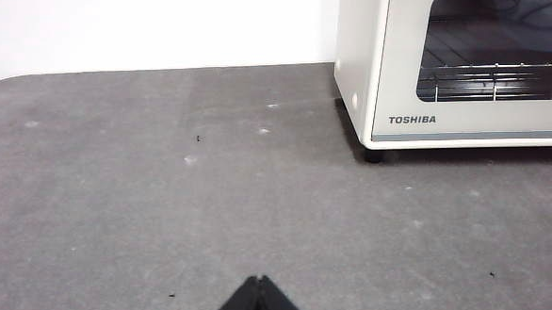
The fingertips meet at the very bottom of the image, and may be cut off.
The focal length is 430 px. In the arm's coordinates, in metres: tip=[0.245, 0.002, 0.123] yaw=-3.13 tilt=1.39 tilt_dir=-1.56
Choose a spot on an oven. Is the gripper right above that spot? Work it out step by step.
Oven: pixel (400, 61)
Where the gripper would land: below the image
Gap right in the image ≈ 0.116 m
Gap up in the image ≈ 0.273 m
Image right, in the arm's axes = (cos(yaw), sin(yaw)) = (cos(-3.13), sin(-3.13)) = (-1.000, -0.012)
Image up, in the arm's axes = (-sin(yaw), cos(yaw)) = (0.012, -1.000)
Move = gap right * image right + gap up * image up = 0.116 * (-1.000, -0.012) + 0.273 * (0.012, -1.000) = (-0.113, -0.274) m
Target = tip + move = (0.245, 0.002) + (-0.113, -0.274) = (0.132, -0.272) m
Length of the move = sqrt((-0.113)^2 + (-0.274)^2) = 0.296 m
Lined up (within 0.02 m)? 0.296 >= 0.02, so no
